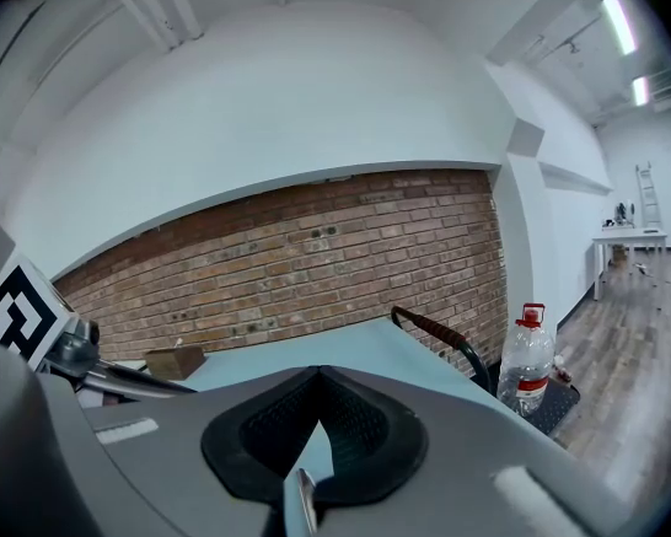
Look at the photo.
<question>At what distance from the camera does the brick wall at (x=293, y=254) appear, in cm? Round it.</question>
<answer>78 centimetres</answer>
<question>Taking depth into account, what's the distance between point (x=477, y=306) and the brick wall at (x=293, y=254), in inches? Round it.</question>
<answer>42 inches</answer>
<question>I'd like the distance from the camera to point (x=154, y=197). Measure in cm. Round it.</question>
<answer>55 centimetres</answer>
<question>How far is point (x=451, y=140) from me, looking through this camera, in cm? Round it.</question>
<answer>74 centimetres</answer>
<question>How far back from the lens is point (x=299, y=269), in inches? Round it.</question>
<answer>31 inches</answer>
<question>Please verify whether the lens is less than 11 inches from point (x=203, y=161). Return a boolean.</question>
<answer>False</answer>
